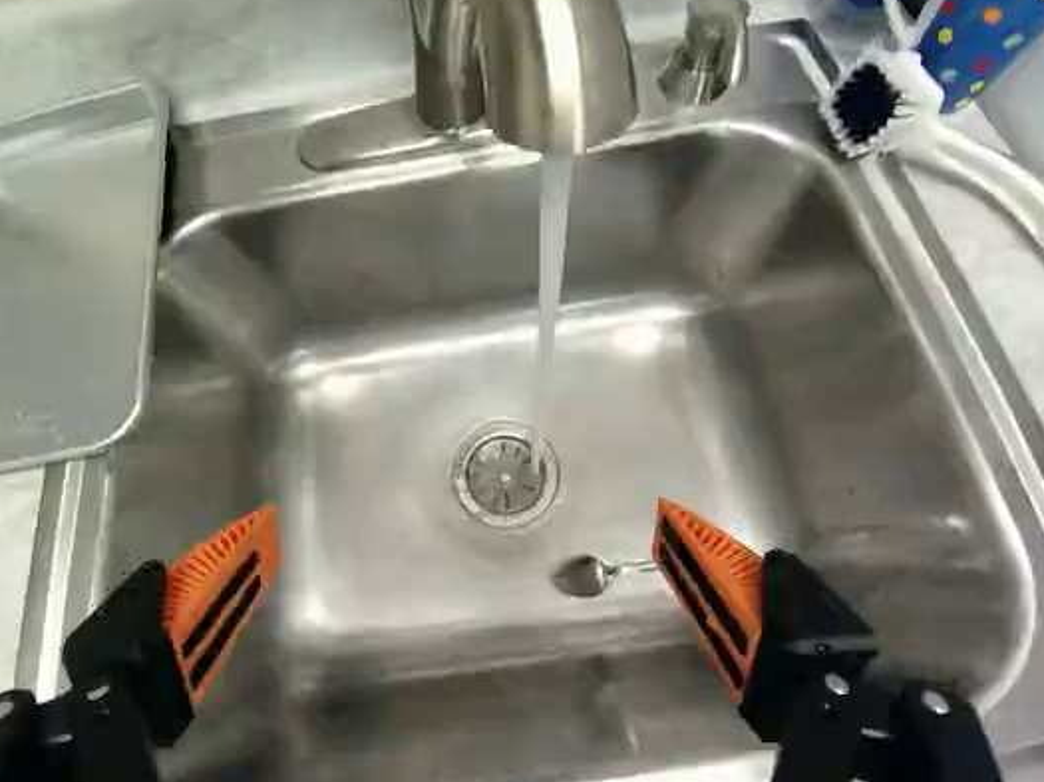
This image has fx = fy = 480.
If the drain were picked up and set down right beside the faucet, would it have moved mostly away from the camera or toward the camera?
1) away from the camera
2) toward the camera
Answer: 2)
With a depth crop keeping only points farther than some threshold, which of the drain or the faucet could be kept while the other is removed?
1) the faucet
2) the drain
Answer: 2)
